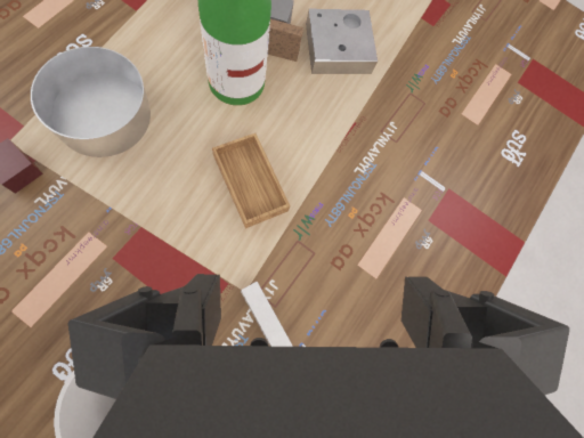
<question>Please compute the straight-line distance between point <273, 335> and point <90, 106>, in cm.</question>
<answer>30 cm</answer>
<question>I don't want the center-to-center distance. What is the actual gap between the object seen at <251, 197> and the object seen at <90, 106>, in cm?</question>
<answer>7 cm</answer>
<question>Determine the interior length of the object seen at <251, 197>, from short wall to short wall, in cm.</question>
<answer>8 cm</answer>
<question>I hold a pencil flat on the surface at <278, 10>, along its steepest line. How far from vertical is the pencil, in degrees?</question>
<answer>90 degrees</answer>
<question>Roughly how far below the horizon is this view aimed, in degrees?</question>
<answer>72 degrees</answer>
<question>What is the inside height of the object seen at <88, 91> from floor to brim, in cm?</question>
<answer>4 cm</answer>
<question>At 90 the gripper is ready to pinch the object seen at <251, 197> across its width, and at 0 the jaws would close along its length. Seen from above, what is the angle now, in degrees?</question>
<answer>65 degrees</answer>
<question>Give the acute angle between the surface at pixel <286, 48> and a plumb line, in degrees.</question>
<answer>0 degrees</answer>
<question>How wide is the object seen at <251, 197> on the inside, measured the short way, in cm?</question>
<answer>4 cm</answer>
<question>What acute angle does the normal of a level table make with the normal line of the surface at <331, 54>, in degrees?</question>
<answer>1 degree</answer>
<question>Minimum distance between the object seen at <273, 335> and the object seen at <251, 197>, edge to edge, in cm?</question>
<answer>6 cm</answer>
